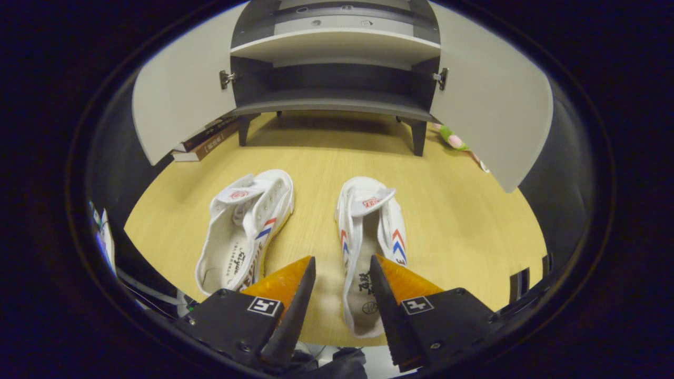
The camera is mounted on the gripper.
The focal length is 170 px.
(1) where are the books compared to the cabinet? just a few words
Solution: next to it, on the left
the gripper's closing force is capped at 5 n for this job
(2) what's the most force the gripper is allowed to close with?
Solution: the gripper can close with at most 5 n.
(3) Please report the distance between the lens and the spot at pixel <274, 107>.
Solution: 287 mm
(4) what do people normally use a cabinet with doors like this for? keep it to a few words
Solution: storing things
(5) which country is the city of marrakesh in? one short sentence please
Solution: marrakesh is in morocco.
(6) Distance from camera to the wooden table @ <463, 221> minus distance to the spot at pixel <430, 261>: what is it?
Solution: 46 mm
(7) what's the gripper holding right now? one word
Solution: nothing
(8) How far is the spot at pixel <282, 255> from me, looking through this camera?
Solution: 194 mm
